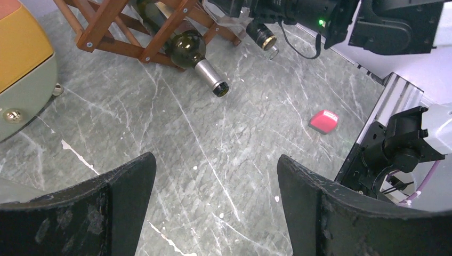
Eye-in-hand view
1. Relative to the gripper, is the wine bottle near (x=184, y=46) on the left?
yes
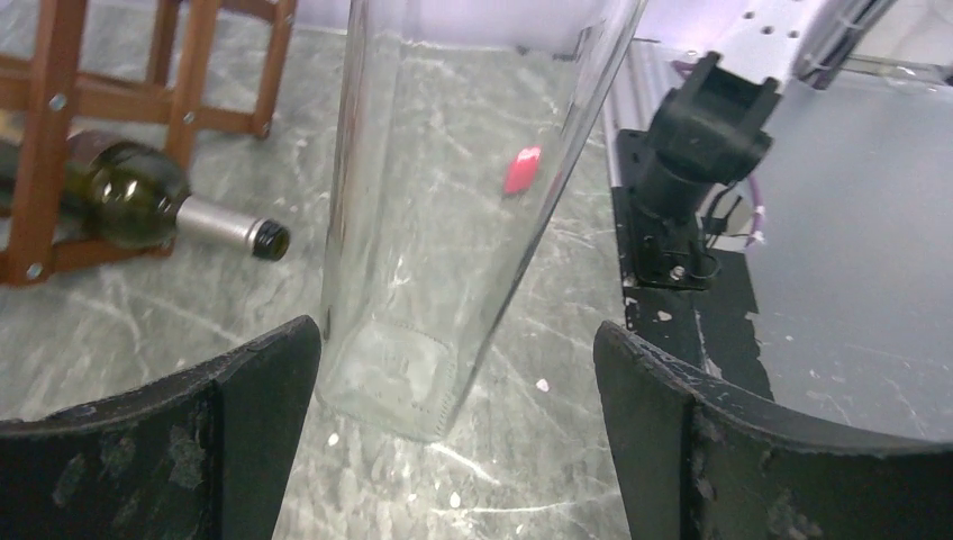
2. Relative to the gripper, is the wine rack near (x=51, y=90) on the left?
yes
